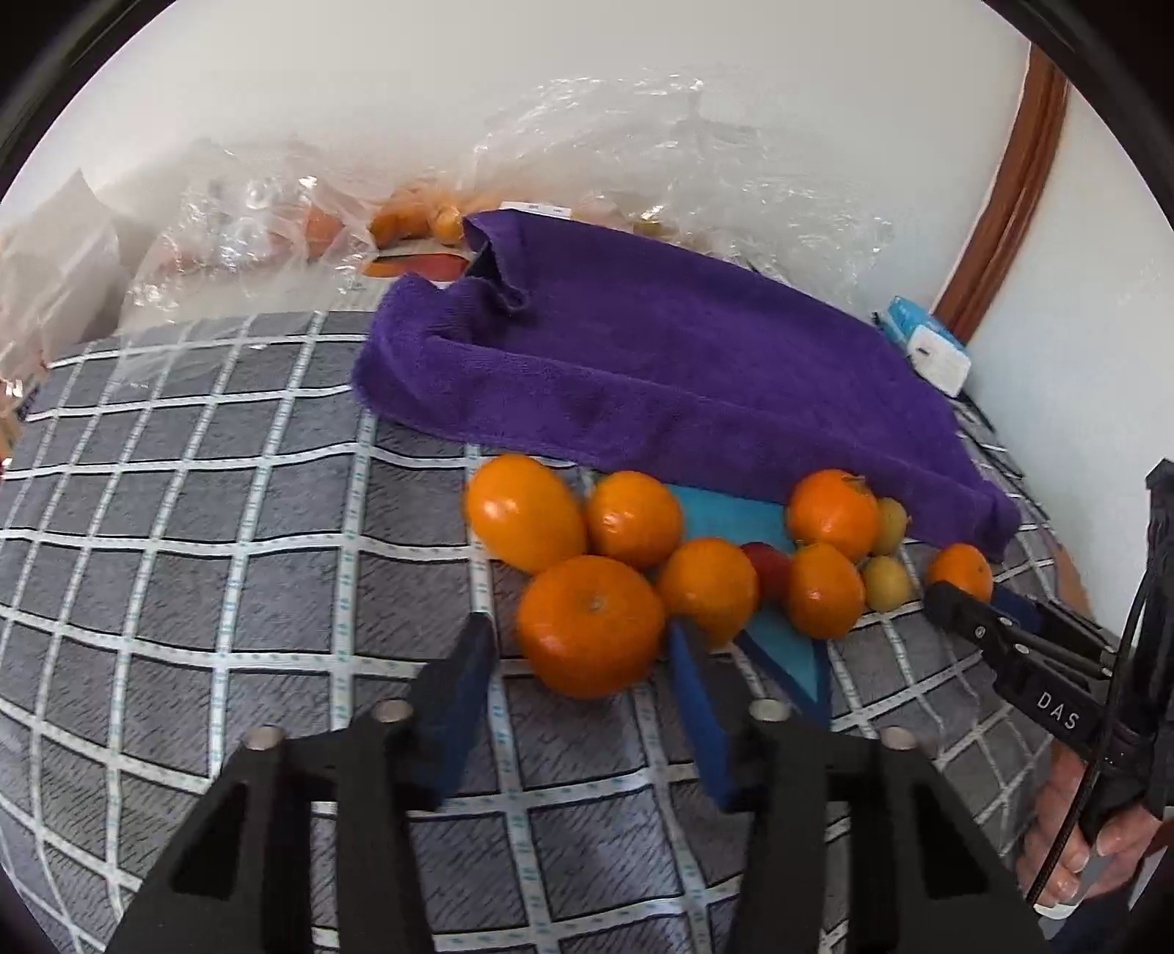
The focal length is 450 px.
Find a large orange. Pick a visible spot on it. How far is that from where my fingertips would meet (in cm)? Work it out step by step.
Where the fingertips would meet: pixel (579, 627), depth ≈ 13.1 cm
Large orange: pixel (591, 624), depth ≈ 10.5 cm
Forward = object depth - fingertip depth = 10.5 - 13.1 = -2.6 cm
Right of the fingertips ≈ 0.3 cm
Down from the fingertips ≈ -0.7 cm
Total distance = sqrt(forward^2 + right^2 + down^2) = sqrt((-2.6)^2 + 0.3^2 + (-0.7)^2) = 2.7 cm
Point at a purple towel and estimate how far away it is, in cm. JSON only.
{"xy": [660, 368], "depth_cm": 22.8}
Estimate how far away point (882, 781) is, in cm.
5.2
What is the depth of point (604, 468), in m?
0.17
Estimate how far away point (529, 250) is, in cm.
26.7
